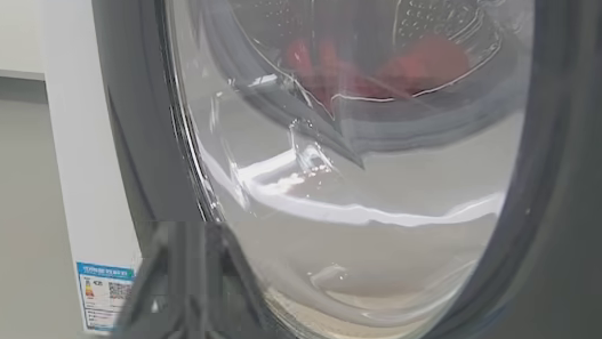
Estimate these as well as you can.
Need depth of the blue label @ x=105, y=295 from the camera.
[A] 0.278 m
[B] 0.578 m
[B]
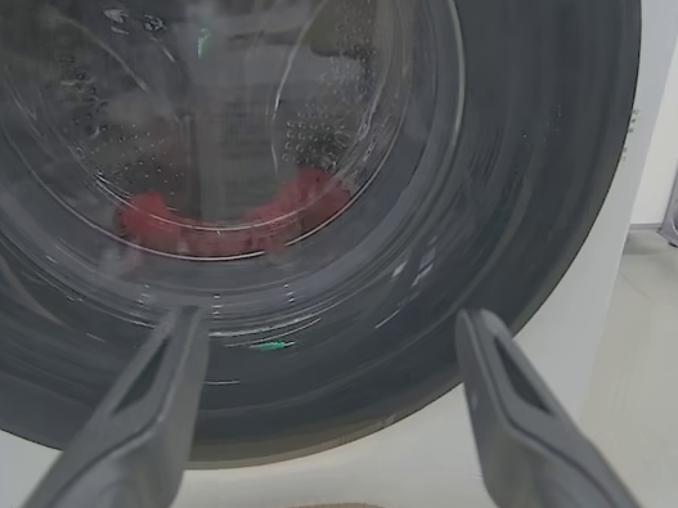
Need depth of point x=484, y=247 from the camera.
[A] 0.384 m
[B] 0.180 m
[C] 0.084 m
[A]
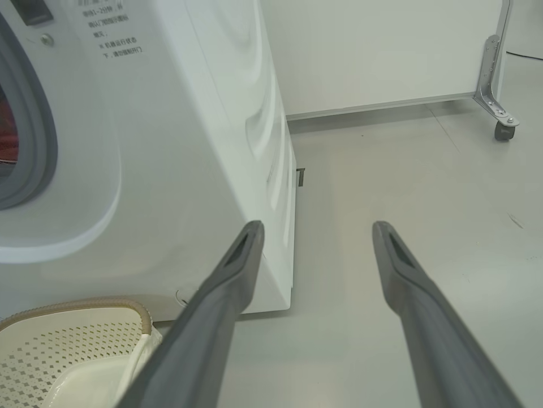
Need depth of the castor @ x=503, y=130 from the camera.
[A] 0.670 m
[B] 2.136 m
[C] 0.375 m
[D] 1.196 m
[A]
